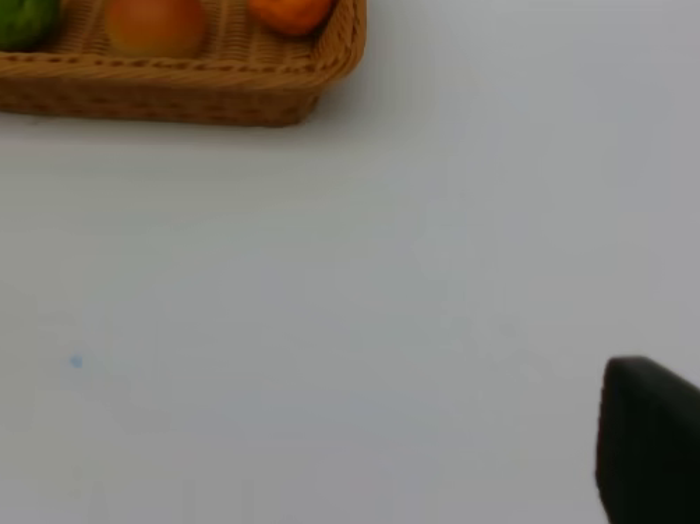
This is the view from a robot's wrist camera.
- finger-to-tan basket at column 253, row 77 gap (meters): 0.39
